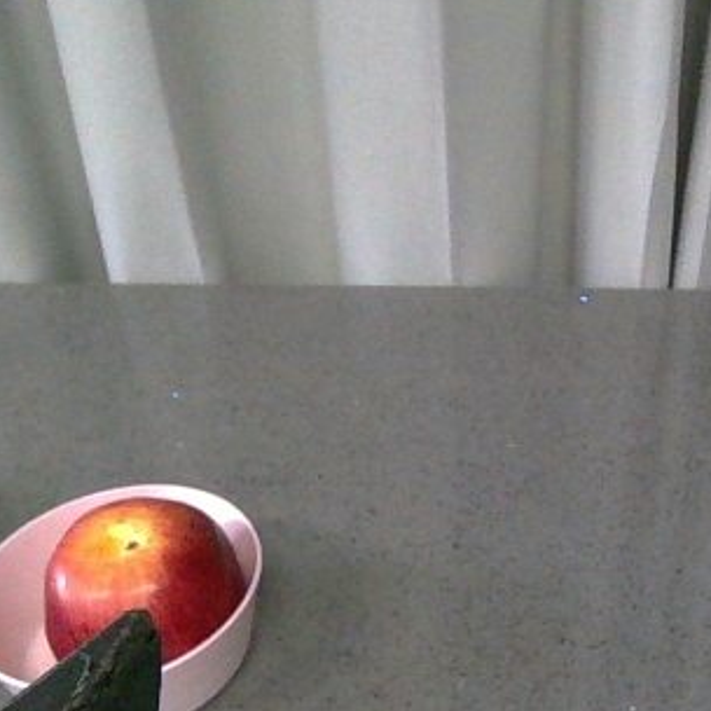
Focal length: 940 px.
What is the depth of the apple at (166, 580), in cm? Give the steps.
Real size ≈ 7.8 cm
Endpoints: (45, 574), (246, 584)
Size in the image = √((246 - 45)² + (584 - 574)²) = 201 px
Depth = focal length × real size / size in the image = 940 × 7.8 / 201 = 36.5 cm
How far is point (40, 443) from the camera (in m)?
0.554
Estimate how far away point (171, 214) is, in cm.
71.9
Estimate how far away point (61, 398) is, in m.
0.596
